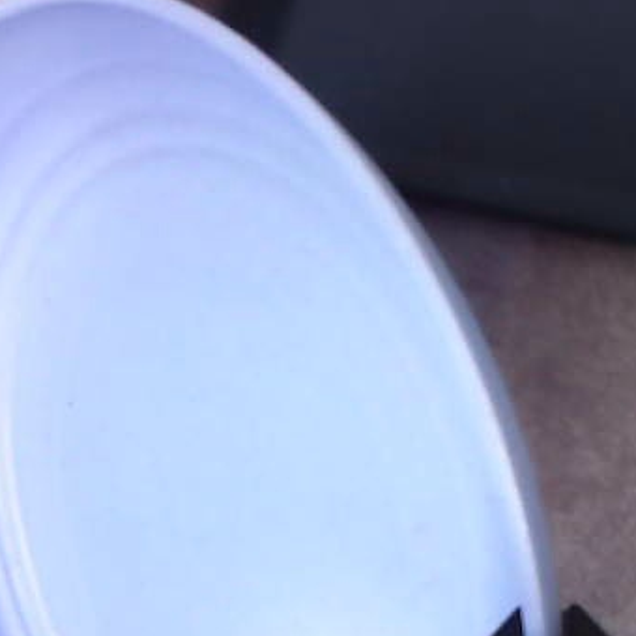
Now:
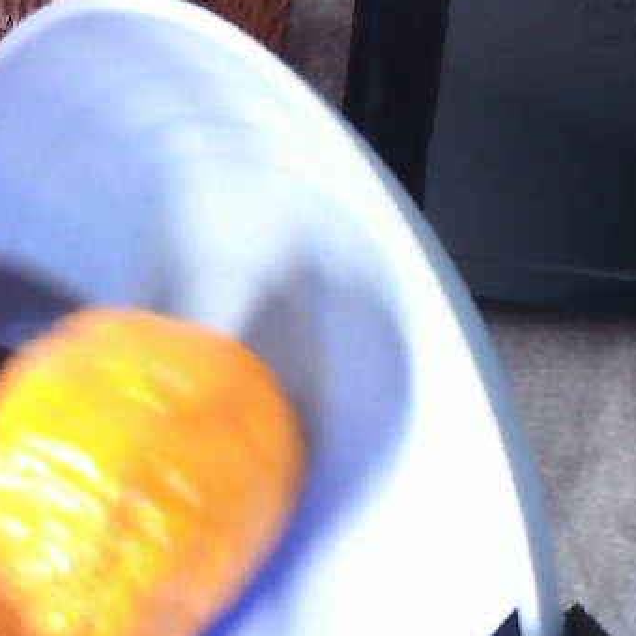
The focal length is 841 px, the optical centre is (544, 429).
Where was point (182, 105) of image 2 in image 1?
out of view
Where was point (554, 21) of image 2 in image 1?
out of view
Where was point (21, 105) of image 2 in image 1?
out of view
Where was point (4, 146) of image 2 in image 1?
out of view
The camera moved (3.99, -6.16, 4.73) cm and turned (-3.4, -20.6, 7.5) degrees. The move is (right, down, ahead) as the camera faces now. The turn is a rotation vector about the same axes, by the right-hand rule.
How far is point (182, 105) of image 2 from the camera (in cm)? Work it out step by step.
In image 1: out of view, so can't triangulate
Depth by eye: about 13.6 cm
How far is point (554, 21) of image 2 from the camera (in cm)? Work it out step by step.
In image 1: out of view, so can't triangulate
Depth by eye: about 22.3 cm
